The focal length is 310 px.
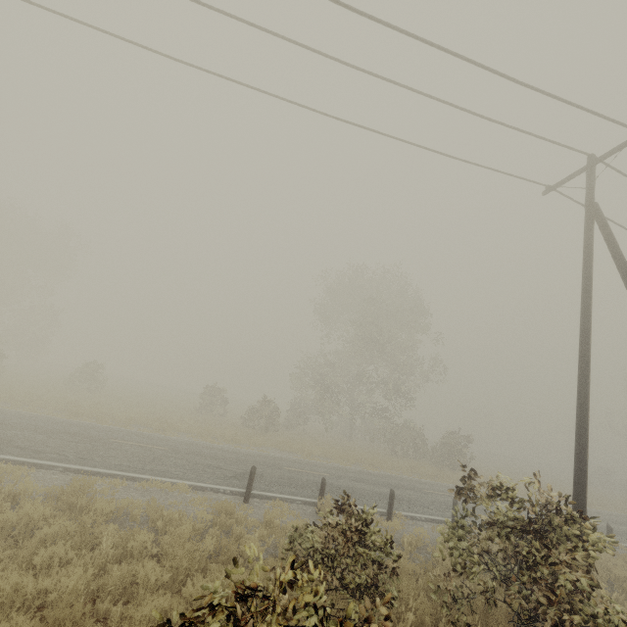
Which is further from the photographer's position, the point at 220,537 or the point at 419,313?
the point at 419,313

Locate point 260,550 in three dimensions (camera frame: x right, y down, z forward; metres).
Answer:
(-1.20, 5.32, 7.05)

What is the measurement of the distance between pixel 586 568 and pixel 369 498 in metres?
8.62

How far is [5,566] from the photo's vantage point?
5.01m

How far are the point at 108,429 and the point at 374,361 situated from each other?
21.6 metres

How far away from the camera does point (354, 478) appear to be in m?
15.3

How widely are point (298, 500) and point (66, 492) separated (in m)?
6.73

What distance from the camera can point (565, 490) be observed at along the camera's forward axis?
28.0 metres

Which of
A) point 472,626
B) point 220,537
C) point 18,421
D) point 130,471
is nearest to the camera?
point 472,626

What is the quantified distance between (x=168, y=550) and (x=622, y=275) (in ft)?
39.1

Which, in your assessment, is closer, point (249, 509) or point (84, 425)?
point (249, 509)

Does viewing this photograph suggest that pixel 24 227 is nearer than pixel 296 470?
No

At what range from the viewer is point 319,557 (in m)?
5.02

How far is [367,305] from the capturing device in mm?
28391

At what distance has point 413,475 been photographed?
71.0ft

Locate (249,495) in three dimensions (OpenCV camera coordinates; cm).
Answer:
(-204, 577, 995)

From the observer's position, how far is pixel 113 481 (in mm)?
9102

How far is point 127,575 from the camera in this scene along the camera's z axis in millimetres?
5191

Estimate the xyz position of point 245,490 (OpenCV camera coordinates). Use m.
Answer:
(-2.31, 5.99, 10.62)

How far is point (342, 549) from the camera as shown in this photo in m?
4.55

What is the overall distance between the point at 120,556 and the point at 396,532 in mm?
7992

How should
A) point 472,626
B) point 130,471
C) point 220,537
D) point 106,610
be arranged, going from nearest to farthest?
point 106,610, point 472,626, point 220,537, point 130,471
